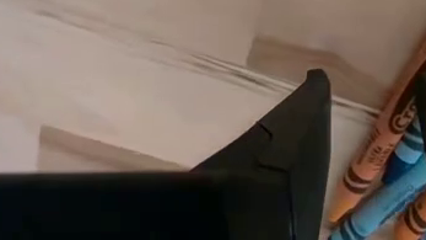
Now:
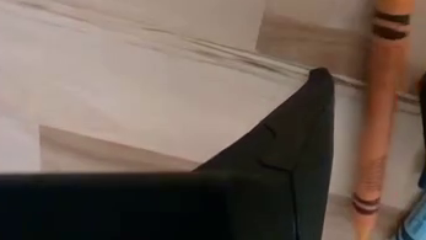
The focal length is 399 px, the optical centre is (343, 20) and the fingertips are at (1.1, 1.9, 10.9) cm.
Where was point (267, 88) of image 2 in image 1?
[254, 99]
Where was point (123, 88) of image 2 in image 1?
[122, 94]
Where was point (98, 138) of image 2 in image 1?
[96, 140]
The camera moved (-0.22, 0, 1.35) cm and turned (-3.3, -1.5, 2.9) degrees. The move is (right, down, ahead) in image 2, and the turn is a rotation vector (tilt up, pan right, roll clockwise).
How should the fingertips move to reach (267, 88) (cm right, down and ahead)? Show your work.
In image 1: (254, 99)
Lens distortion: small
Without the rotation = (254, 99) rotated by (3.3, 1.5, -2.9) degrees = (269, 79)
Disparity in y = 79 - 88 = -9 px, too small to triangulate
Estimated depth ~ 10.8 cm
Right of the camera = (x - centre x) * depth / focal length = (267 - 343) * 10.8 / 399 = -2.1 cm
Down from the camera = (y - centre y) * depth / focal length = (88 - 20) * 10.8 / 399 = 1.8 cm
Offset = (right, down, depth) - fingertips = (-2.1, 1.8, 10.8) - (1.1, 1.9, 10.9) = (-3.2, -0.1, -0.1) cm
Between the fingers? maybe
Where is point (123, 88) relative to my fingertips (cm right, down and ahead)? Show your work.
In image 1: (122, 94)
Lens distortion: small
Without the rotation = (122, 94) rotated by (3.3, 1.5, -2.9) degrees = (141, 80)
Disparity in x = 141 - 123 = 18 px
Pixels from centre = 141 - 343 = -202 px
Depth = (focal length * move right - pixels from centre * move ahead) / disparity = (399 * (-0.22) - (-202) * 1.35) / 18 = (-87.78 - (-272.7)) / 18 = 184.92 / 18 = 10.3 cm
Right of the camera = (x - centre x) * depth / focal length = (123 - 343) * 10.3 / 399 = -5.7 cm
Down from the camera = (y - centre y) * depth / focal length = (88 - 20) * 10.3 / 399 = 1.8 cm
Offset = (right, down, depth) - fingertips = (-5.7, 1.8, 10.3) - (1.1, 1.9, 10.9) = (-6.8, -0.1, -0.6) cm
Between the fingers? no
